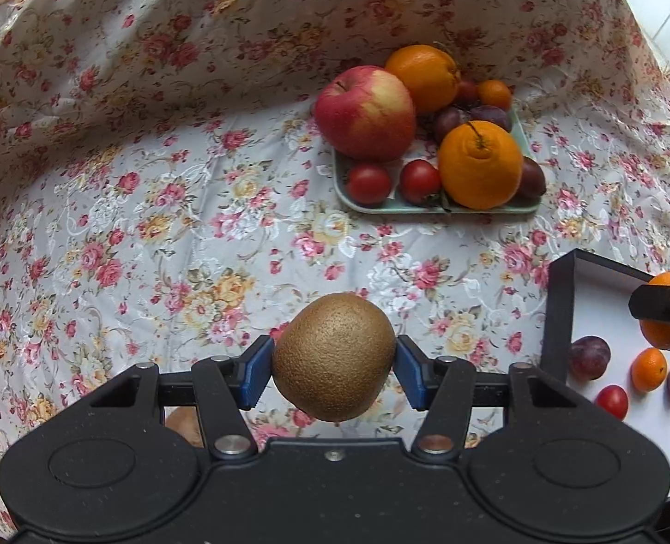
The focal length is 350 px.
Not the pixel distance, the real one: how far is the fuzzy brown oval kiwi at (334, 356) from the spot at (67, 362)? 26.0 centimeters
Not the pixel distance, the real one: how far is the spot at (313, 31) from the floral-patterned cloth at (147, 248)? 23.2 centimeters
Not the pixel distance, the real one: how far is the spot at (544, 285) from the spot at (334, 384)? 21.6 centimeters
